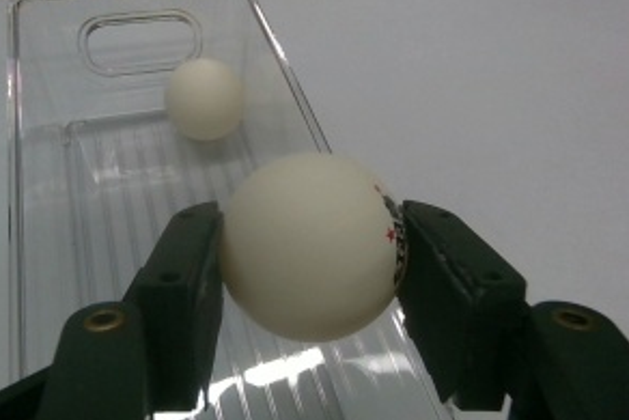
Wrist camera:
**How far away from the viewer does the ping-pong ball at (313, 255) sit? Use a full sentence.**
Judging by eye, the ping-pong ball at (313, 255) is 7.2 centimeters from the camera.

**Please work out how wide the white ball at (203, 98) is. Use a full sentence.**
Measured across, the white ball at (203, 98) comes to 3.6 centimeters.

**distance camera the white ball at (203, 98)
Use a full sentence.**
The white ball at (203, 98) lies at roughly 22.1 centimeters from the camera.

